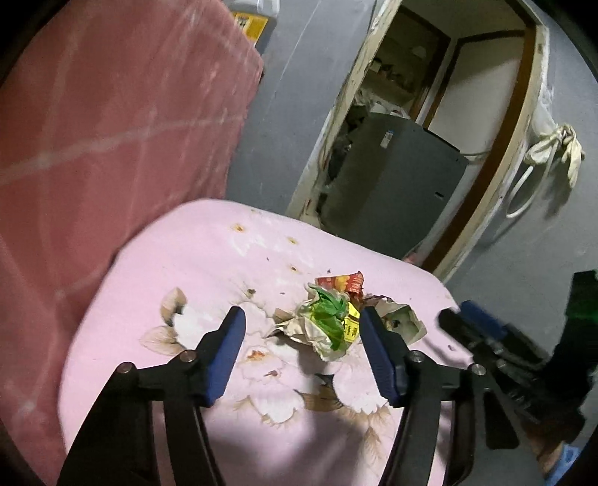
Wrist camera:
[request] Depth-wise, which is further back, pixel (240, 256) or pixel (341, 378)?
[reply] pixel (240, 256)
[request] Could you work out the distance between pixel (272, 363) and pixel (341, 378)? (in cm) A rough figure will do.
[reply] 5 cm
[request] How much farther from the camera is pixel (481, 141) than pixel (311, 268)? (in cm) A rough figure will do.
[reply] 64 cm
[request] From where the camera stands, is pixel (279, 255) or pixel (272, 363) closer?
[reply] pixel (272, 363)
[request] Give me the direct distance from pixel (240, 256) to pixel (375, 116). (in cm) A rough figure will do.
[reply] 131 cm
[request] Depth estimate for pixel (375, 116), please. (in cm) A rough figure will do.
[reply] 112 cm
[request] Distance between pixel (481, 141) and pixel (311, 268) please
(in cm) A rough figure will do.
[reply] 136 cm
